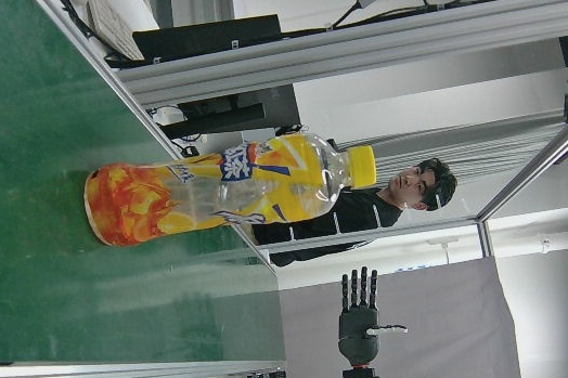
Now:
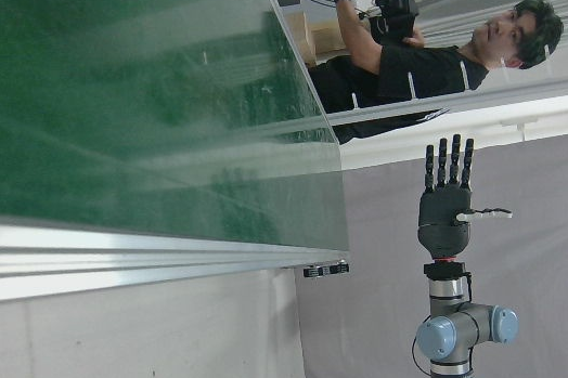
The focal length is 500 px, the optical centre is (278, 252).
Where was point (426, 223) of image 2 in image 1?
[344, 336]
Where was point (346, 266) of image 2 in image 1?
[283, 373]
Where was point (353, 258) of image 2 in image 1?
[291, 365]
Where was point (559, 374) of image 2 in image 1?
out of view
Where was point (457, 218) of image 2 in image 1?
[367, 332]
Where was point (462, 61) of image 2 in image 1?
[376, 206]
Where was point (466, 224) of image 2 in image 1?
[375, 337]
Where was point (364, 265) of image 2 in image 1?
[301, 372]
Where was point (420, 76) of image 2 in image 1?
[346, 216]
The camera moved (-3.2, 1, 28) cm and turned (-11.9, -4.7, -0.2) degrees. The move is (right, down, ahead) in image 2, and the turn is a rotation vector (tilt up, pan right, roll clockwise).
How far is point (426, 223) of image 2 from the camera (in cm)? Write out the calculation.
Same point in image 1: (344, 336)
Lens distortion: small
Corrected for the turn = (344, 336) rotated by (11.9, 4.7, 0.2) degrees = (385, 232)
Shift in x = 385 - 426 = -41 px
Pixels from centre = 385 - 278 = 107 px
Depth = (focal length * move right - pixels from centre * move ahead) / shift = (500 * (-3.2) - 107 * 28) / (-41) = (-1600 - 2996) / (-41) = -4596 / (-41) = 112.1 cm
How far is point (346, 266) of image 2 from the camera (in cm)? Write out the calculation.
Same point in image 1: (283, 373)
Lens distortion: small
Corrected for the turn = (283, 373) rotated by (11.9, 4.7, 0.2) degrees = (323, 267)
Shift in x = 323 - 346 = -23 px
Pixels from centre = 323 - 278 = 45 px
Depth = (focal length * move right - pixels from centre * move ahead) / shift = (500 * (-3.2) - 45 * 28) / (-23) = (-1600 - 1260) / (-23) = -2860 / (-23) = 124.3 cm
